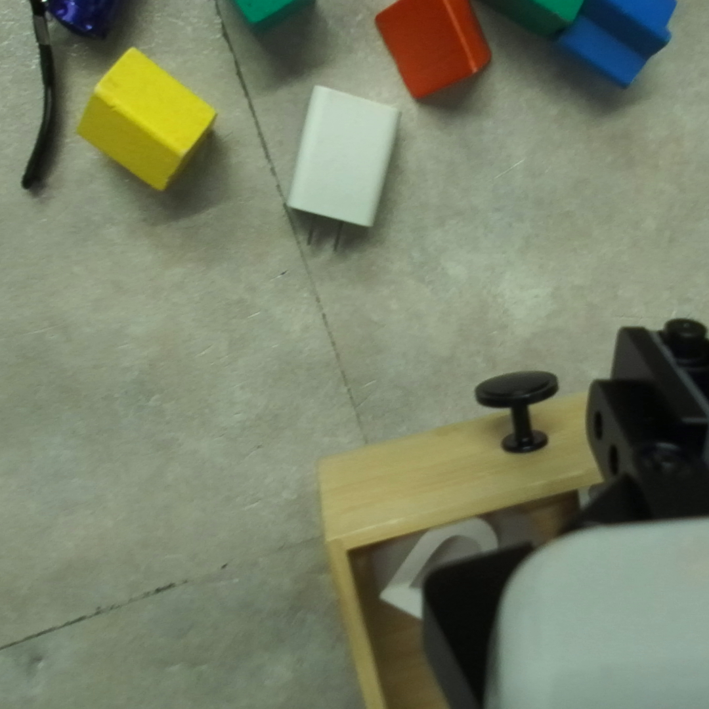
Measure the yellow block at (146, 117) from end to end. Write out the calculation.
Real size ≈ 4.1 cm
Edge pixels: (114, 160), (175, 79)
Size in the image = sqrt((175 - 114)^2 + (160 - 79)^2) = 101 px
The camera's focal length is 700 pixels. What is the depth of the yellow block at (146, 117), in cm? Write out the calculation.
Depth = focal length * real size / size in the image = 700 * 4.1 / 101 = 28.4 cm
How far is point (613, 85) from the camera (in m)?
0.34
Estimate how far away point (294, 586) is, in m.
0.39
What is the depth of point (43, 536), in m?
0.36
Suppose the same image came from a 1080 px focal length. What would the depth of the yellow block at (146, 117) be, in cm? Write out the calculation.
Depth = focal length * real size / size in the image = 1080 * 4.1 / 101 = 43.8 cm
